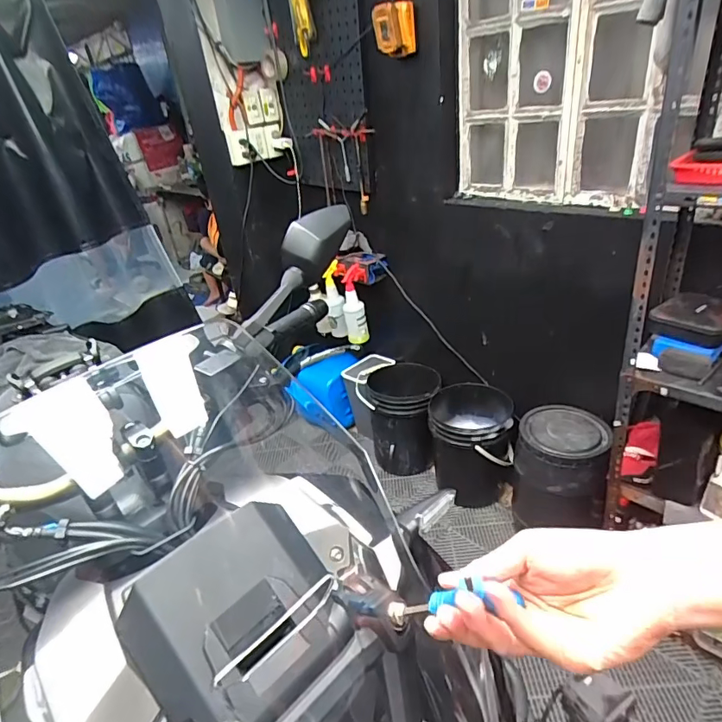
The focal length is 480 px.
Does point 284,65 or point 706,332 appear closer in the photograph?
point 706,332

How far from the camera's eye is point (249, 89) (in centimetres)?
182.7

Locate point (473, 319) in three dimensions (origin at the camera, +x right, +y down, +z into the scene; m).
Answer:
(0.415, -0.154, 1.784)

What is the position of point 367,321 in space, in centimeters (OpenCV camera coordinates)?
(2.6, -15.9, 196.6)

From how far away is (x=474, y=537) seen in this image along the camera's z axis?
5.687ft

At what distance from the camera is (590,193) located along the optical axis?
1.366m

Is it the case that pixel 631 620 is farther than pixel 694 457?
No

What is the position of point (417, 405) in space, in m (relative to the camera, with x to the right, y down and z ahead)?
(0.219, 0.172, 1.871)

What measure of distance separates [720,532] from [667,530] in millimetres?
30

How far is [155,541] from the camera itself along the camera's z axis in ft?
1.672

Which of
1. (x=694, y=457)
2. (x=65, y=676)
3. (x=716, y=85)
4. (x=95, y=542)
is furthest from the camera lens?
(x=694, y=457)

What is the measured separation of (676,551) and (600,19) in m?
1.240

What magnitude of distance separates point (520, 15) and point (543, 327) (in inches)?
37.60

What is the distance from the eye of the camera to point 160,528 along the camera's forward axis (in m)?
0.531

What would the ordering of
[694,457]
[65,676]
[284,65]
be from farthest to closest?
[284,65] → [694,457] → [65,676]

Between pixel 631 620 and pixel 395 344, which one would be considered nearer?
pixel 631 620

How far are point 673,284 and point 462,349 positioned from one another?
81.6 centimetres

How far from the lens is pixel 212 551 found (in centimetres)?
39.1

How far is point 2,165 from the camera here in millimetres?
1690

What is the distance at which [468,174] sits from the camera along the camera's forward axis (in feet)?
5.378

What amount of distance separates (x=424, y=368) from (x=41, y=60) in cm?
170.5

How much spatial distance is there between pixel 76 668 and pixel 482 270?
150.1 cm

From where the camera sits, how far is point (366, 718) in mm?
410
